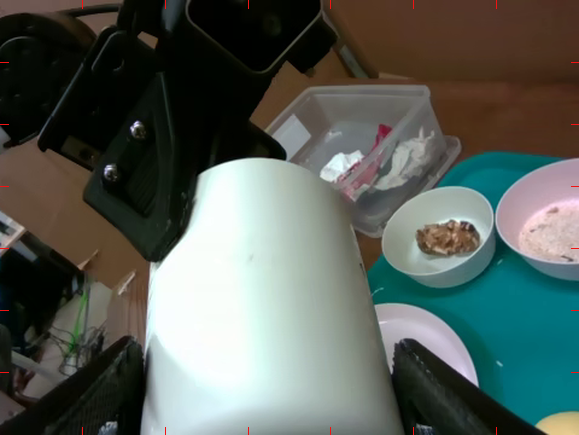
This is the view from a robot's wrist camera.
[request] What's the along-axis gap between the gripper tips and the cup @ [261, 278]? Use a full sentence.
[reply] Only counting the approach direction, the cup @ [261, 278] is forward of the fingertip plane by 0.2in.
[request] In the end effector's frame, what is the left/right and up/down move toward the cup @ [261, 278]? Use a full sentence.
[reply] In the wrist camera view, aligning the jaws with the cup @ [261, 278] takes a move of 0.1in left and 0.8in up.
